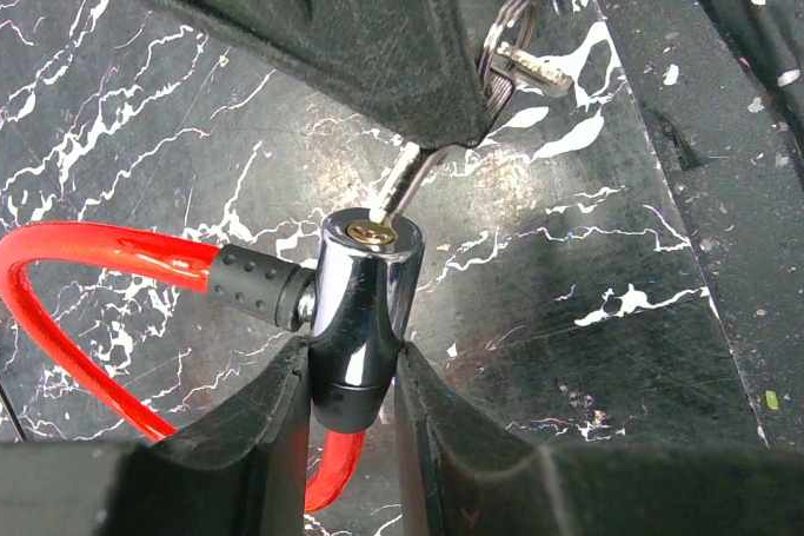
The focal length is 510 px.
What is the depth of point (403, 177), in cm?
10.9
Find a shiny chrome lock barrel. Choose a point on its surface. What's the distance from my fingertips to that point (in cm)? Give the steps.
Where the fingertips would meet: pixel (353, 348), depth ≈ 14.9 cm
Shiny chrome lock barrel: pixel (372, 252), depth ≈ 10.9 cm
Forward = object depth − fingertip depth = 10.9 − 14.9 = -4.0 cm
Right of the fingertips ≈ 0.5 cm
Down from the fingertips ≈ -2.5 cm
Total distance = √(forward² + right² + down²) = √((-4.0)² + 0.5² + (-2.5)²) = 4.7 cm
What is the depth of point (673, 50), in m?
0.17
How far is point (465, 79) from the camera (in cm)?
8.8
